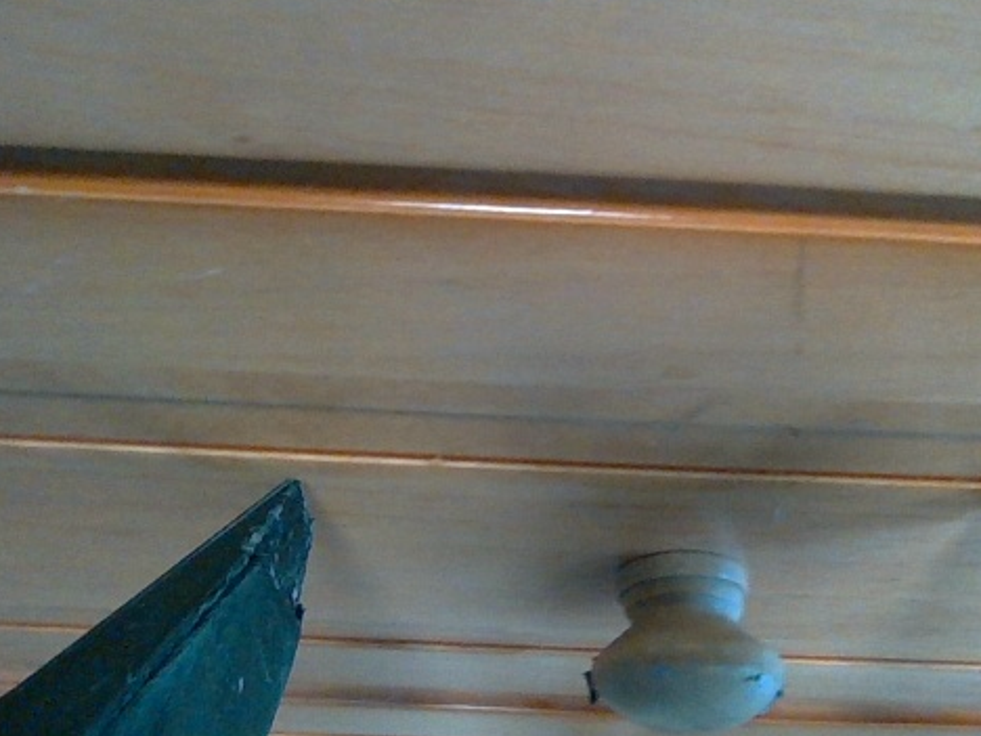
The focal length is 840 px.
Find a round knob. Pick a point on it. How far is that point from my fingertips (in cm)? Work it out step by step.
Where the fingertips would meet: at (631, 501), depth ~ 10.0 cm
Round knob: at (684, 653), depth ~ 10.5 cm
Forward = object depth - fingertip depth = 10.5 - 10.0 = 0.5 cm
Right of the fingertips ~ 0.7 cm
Down from the fingertips ~ 2.0 cm
Distance = sqrt(forward**2 + right**2 + down**2) = sqrt(0.5**2 + 0.7**2 + 2.0**2) = 2.2 cm
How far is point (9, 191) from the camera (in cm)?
6.9
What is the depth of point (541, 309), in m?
0.08
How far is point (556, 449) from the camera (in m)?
0.10
